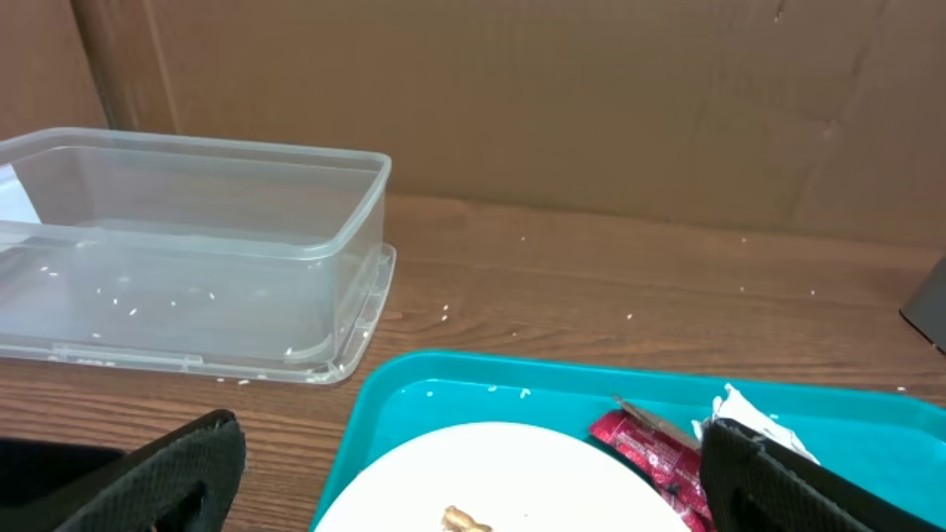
To get the tool pointing straight at the red wrapper located at (658, 452), which way do I go and by how much in millimetres?
107 mm right, 145 mm down.
Which way is the white plate located at (518, 473) from the fingertips, left or right, and how far in millimetres?
24 mm right.
Find: distance between gripper tips and the teal tray located at (872, 435). Answer in millimetres.
362 mm.
How much does the wrist need to advance for the fingertips to be even with the white plate located at (518, 473) in millimetres?
114 mm.
